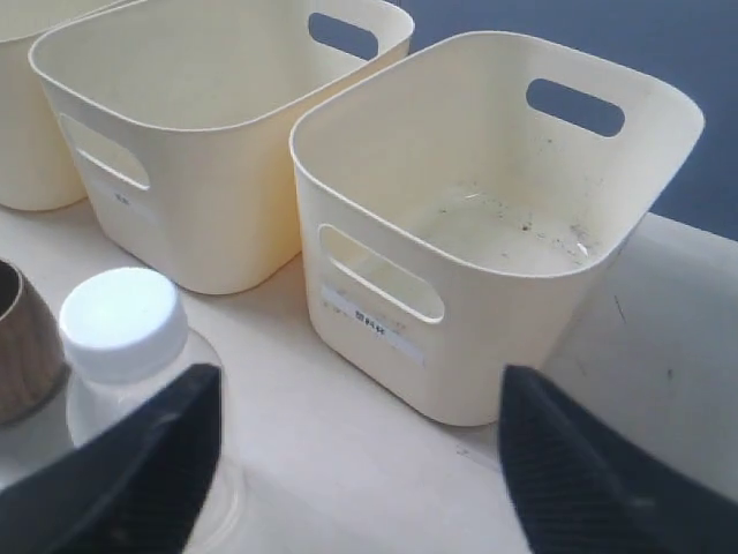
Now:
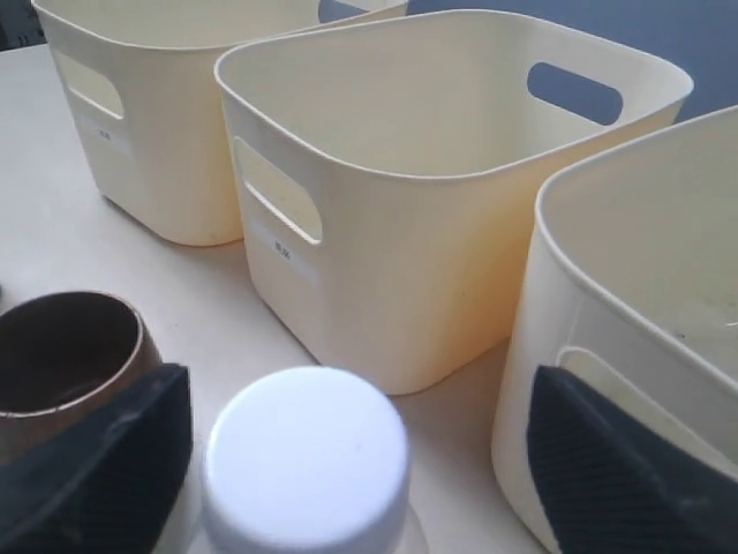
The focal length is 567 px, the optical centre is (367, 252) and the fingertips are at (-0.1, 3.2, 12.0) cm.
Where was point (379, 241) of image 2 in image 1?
[192, 180]
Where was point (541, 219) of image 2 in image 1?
[292, 150]
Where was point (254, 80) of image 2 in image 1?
[67, 63]
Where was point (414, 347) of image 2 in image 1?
[239, 254]
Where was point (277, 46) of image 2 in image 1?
[82, 28]
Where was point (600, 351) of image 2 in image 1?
[334, 223]
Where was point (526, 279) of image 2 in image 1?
[296, 191]
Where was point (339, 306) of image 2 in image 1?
[175, 234]
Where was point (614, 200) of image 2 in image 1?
[356, 125]
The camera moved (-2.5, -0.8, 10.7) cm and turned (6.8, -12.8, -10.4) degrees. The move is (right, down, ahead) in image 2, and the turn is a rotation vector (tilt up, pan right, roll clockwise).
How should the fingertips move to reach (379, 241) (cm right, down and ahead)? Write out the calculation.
Same point in image 1: (192, 180)
Lens distortion: small
With the camera's turn undone = (192, 180) rotated by (-6.8, 12.8, 10.4) degrees = (333, 231)
Disparity in x = 333 − 379 = -46 px
Pixels from centre = 333 − 367 = -34 px
Depth = (focal length × move right − pixels from centre × move ahead) ÷ disparity = (567 × (-2.5) − (-34) × 10.7) ÷ (-46) = (-1417.5 − (-363.8)) ÷ (-46) = -1053.7 ÷ (-46) = 22.9 cm
Right of the camera = (x − centre x) × depth ÷ focal length = (379 − 367) × 22.9 ÷ 567 = 0.5 cm
Down from the camera = (y − centre y) × depth ÷ focal length = (241 − 252) × 22.9 ÷ 567 = -0.4 cm
From the fingertips = (right, down, depth) − fingertips = (0.5, -0.4, 22.9) − (-0.1, 3.2, 12.0) = (0.6, -3.6, 10.9) cm
If I closed now, would that point be between the fingertips? no
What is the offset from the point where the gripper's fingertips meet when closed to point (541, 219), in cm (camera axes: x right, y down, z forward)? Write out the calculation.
Same point in image 1: (292, 150)
Lens distortion: small
With the camera's turn undone = (292, 150) rotated by (-6.8, 12.8, 10.4) degrees = (432, 218)
Disparity in x = 432 − 541 = -109 px
Pixels from centre = 432 − 367 = 65 px
Depth = (focal length × move right − pixels from centre × move ahead) ÷ disparity = (567 × (-2.5) − 65 × 10.7) ÷ (-109) = (-1417.5 − 695.5) ÷ (-109) = -2113 ÷ (-109) = 19.4 cm
Right of the camera = (x − centre x) × depth ÷ focal length = (541 − 367) × 19.4 ÷ 567 = 6.0 cm
Down from the camera = (y − centre y) × depth ÷ focal length = (219 − 252) × 19.4 ÷ 567 = -1.1 cm
From the fingertips = (right, down, depth) − fingertips = (6.0, -1.1, 19.4) − (-0.1, 3.2, 12.0) = (6.1, -4.3, 7.4) cm
If I closed now, would that point be between the fingertips? no
